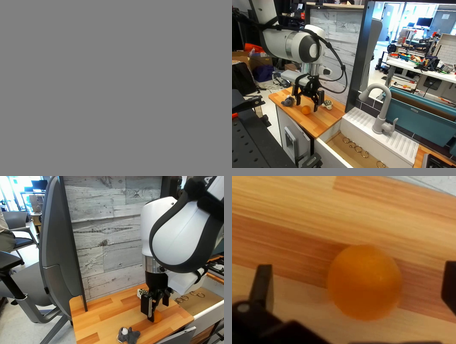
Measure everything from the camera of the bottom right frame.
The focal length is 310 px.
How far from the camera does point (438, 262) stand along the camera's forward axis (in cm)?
21.1

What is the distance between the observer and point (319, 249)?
20.1cm

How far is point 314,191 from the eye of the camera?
0.626 feet

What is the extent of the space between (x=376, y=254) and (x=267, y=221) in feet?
0.231

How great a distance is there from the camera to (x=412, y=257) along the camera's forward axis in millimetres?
208

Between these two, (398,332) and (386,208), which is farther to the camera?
(398,332)

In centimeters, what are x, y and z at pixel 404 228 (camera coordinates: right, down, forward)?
(3.7, -2.0, 20.3)

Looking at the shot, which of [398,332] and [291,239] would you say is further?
[398,332]

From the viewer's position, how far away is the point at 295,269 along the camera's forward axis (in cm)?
20.3

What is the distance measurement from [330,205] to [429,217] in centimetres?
6.2

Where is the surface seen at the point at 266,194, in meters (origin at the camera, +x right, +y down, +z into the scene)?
(-0.048, -0.041, 0.188)

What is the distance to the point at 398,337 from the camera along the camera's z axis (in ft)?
0.733

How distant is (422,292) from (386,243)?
4.1 cm

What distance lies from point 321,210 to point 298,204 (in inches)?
0.59

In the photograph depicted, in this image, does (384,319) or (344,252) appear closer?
(344,252)

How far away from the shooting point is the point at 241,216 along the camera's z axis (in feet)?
0.623

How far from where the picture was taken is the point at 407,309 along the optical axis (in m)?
0.218

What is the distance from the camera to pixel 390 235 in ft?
0.666

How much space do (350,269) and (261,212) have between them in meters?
0.066

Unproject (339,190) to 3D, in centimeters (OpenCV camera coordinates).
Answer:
(-0.3, -4.3, 19.2)

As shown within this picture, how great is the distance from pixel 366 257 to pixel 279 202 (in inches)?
2.49
